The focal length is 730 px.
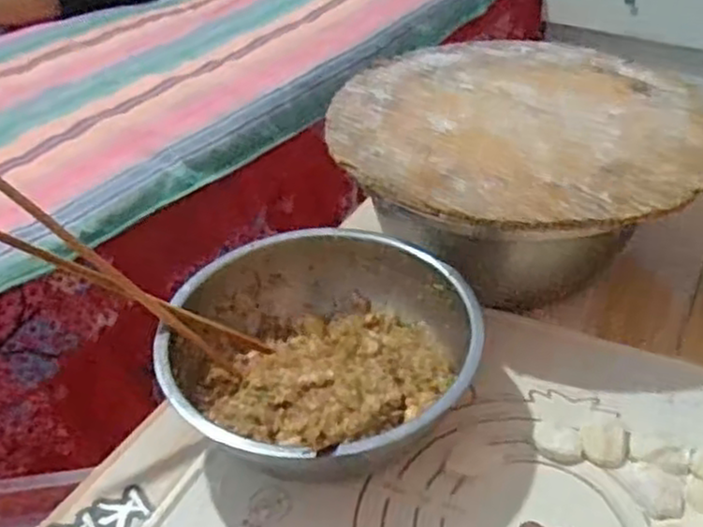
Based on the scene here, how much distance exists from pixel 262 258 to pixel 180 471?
0.185 meters

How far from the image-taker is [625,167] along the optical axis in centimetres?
58.8

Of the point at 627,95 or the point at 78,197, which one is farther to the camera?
the point at 78,197

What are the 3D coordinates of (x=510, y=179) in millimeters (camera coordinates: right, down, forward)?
(127, -67, 580)

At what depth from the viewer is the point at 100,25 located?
4.497 ft

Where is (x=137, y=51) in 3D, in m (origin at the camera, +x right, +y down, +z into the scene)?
(-0.374, -0.370, 1.286)

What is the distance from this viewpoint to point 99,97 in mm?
1099

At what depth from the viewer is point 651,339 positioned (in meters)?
0.608

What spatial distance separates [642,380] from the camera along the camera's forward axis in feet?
1.887

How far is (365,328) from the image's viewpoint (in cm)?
61.8

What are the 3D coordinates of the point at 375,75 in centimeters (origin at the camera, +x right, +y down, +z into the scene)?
(2.6, -19.5, 75.6)

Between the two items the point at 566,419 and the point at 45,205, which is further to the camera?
the point at 45,205

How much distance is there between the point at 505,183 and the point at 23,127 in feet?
2.385

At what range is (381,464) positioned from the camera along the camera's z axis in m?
0.523

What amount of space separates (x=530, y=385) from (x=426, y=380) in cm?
9.2

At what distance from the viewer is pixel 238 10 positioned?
4.624 feet

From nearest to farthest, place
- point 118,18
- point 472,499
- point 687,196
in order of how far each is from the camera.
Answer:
point 472,499
point 687,196
point 118,18

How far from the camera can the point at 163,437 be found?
55.4 centimetres

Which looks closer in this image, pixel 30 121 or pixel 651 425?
pixel 651 425

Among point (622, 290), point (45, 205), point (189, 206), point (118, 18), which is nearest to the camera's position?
point (622, 290)

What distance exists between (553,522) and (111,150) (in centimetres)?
74.5

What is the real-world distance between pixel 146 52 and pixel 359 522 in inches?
40.47

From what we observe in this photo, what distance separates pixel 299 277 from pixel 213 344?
9.6cm
